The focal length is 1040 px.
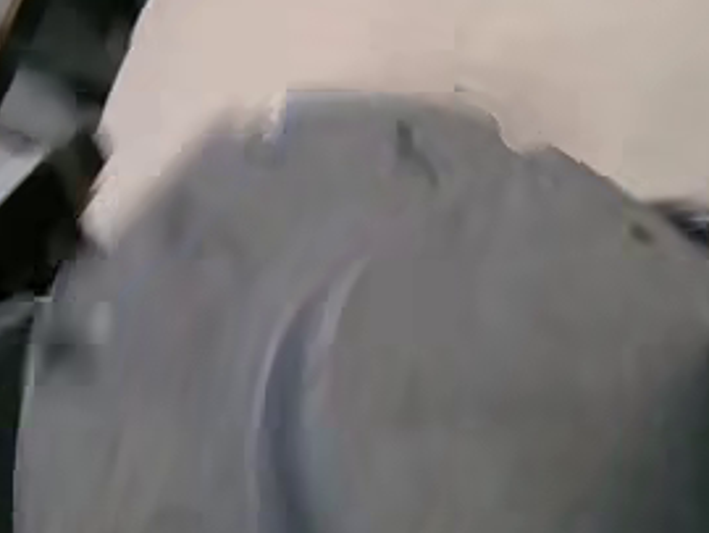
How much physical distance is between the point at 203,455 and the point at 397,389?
16 millimetres

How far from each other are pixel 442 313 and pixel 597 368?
1.4 cm

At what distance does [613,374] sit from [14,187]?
0.14 meters

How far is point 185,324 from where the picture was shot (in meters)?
0.09

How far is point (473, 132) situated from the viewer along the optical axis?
0.10 metres

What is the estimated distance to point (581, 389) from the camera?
0.09 metres

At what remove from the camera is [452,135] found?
101 mm

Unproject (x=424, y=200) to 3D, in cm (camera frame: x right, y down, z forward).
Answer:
(0.6, -0.6, 9.5)

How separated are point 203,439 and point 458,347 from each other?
22 mm

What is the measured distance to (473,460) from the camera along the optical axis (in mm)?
83

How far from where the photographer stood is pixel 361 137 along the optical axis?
0.10m

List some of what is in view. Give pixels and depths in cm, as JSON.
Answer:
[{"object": "lid", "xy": [392, 484], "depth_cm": 8.0}]

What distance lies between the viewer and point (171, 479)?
0.265 ft

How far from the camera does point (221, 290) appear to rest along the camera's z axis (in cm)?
9.0

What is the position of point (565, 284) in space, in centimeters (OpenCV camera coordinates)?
(1.8, 0.2, 9.4)
